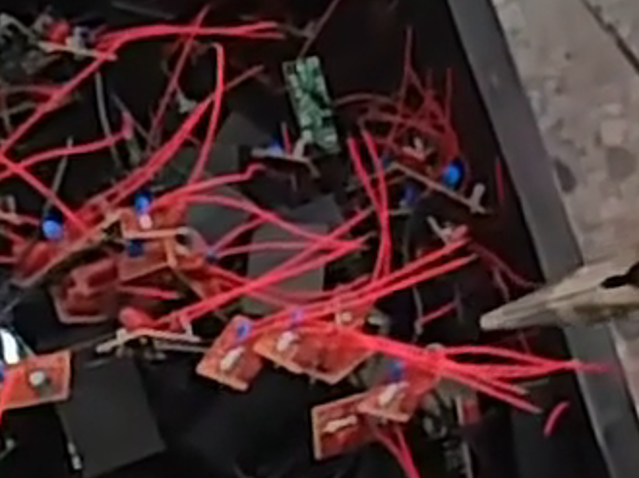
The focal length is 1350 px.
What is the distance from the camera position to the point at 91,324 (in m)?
0.479

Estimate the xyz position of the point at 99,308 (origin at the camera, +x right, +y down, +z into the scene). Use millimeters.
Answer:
(-75, 24, 480)

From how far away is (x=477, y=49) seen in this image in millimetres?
533

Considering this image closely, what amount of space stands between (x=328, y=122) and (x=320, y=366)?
0.207 meters

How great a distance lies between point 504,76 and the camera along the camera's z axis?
530 mm

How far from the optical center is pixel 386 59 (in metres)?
0.689

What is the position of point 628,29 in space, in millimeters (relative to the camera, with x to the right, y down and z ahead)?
(168, -114, 722)

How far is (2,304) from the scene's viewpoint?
485 mm

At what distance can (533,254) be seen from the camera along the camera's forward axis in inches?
21.21

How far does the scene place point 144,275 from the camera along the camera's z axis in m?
0.477

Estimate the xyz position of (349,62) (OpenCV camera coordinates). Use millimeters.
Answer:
(15, -89, 684)

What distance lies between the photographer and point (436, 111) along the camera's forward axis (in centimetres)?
60.9

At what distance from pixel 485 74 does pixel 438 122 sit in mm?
79

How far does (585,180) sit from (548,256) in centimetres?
19.9

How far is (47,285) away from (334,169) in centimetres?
17.3

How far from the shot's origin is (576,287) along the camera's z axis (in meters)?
0.363
